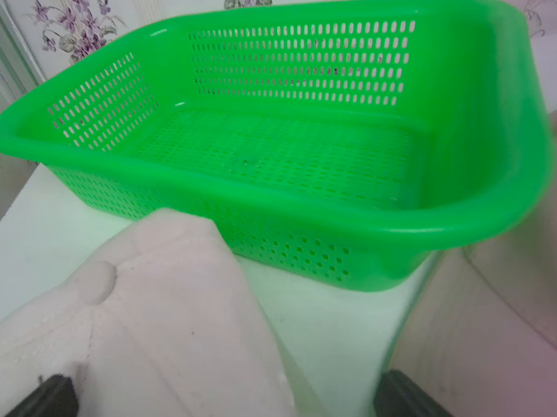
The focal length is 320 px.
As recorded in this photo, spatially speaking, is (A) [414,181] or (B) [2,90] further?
(B) [2,90]

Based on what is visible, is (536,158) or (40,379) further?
(536,158)

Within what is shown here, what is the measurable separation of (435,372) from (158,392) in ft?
0.450

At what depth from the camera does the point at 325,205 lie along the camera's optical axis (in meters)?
0.135

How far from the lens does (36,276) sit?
240mm

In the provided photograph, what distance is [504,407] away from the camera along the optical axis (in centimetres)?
15.1

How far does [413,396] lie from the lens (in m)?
0.088

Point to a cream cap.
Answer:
(172, 320)

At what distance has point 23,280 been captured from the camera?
238 millimetres

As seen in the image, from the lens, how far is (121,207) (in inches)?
9.69

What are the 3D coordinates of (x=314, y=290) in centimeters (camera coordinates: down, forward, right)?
(5.2, 21.9, 2.2)

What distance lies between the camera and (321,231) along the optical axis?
5.37 inches

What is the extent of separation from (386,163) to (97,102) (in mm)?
293

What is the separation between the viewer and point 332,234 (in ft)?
0.444

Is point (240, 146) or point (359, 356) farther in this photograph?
point (240, 146)

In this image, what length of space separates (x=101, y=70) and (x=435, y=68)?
12.79 inches

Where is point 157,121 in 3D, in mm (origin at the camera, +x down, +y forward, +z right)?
(-103, 382, -156)

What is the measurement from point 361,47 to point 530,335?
0.257 metres
